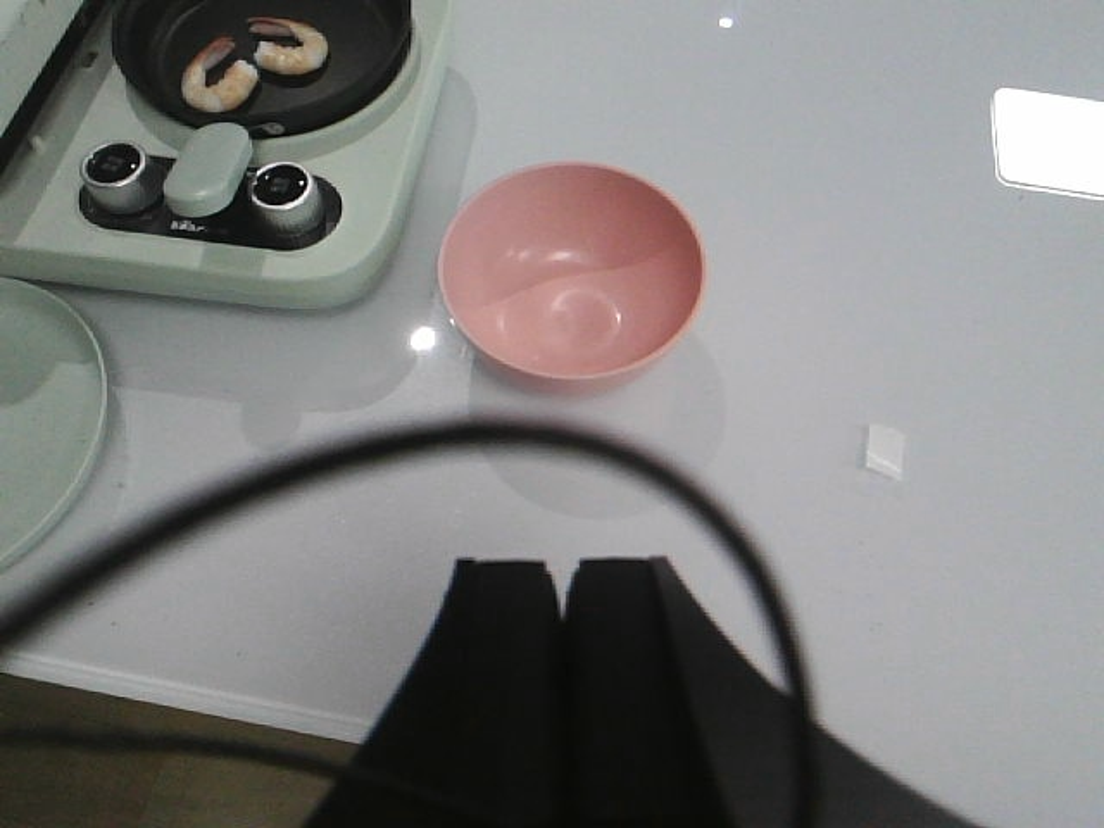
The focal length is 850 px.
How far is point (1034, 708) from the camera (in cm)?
37.7
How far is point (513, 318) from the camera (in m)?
0.46
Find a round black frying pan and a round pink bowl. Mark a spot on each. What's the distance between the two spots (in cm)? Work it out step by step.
Round black frying pan: at (159, 35), depth ~ 49.6 cm
Round pink bowl: at (573, 268), depth ~ 47.6 cm
Gap in the image plane ~ 27.6 cm
Depth gap = 49.6 - 47.6 = 2.0 cm
Total distance = sqrt(gap in the image plane**2 + depth gap**2) = sqrt(27.6**2 + 2.0**2) = 27.7 cm
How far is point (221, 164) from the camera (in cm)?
39.7
